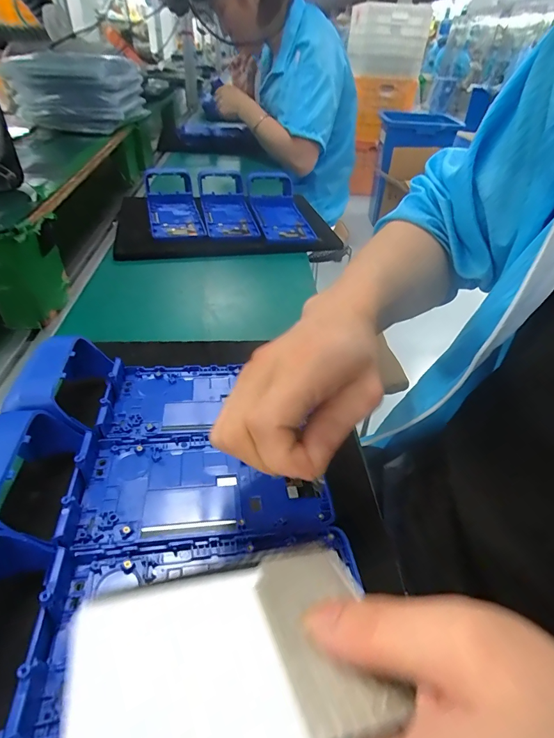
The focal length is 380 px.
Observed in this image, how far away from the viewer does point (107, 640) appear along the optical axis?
151 mm

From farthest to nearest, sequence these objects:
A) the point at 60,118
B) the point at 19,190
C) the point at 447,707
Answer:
the point at 60,118 > the point at 19,190 > the point at 447,707

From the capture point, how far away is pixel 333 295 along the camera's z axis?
0.905 feet

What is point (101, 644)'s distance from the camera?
0.492 feet

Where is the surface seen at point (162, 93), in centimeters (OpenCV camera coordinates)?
(-32.7, -78.9, 110.2)

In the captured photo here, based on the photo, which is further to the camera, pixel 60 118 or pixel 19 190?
pixel 60 118

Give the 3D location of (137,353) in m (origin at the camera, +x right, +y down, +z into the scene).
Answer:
(-0.140, -0.015, 0.387)

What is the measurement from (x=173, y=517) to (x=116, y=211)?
0.614m

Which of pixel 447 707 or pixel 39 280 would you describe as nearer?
pixel 447 707

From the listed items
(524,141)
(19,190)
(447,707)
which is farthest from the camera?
(19,190)

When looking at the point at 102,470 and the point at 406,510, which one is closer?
the point at 102,470

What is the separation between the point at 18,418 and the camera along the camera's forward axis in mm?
243

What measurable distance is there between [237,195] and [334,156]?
49.0 cm

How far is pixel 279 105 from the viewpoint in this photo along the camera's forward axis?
3.105ft

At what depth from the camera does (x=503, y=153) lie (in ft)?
0.898

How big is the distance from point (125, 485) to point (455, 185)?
0.334 m

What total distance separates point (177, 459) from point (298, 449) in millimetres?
132

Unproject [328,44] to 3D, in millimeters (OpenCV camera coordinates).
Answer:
(120, -757, 898)

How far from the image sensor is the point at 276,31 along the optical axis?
0.950 meters

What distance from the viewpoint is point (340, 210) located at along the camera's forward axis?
122.9 centimetres

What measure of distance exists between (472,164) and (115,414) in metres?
0.335

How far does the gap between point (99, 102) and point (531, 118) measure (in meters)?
0.685

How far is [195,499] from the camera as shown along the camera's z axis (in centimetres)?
25.6
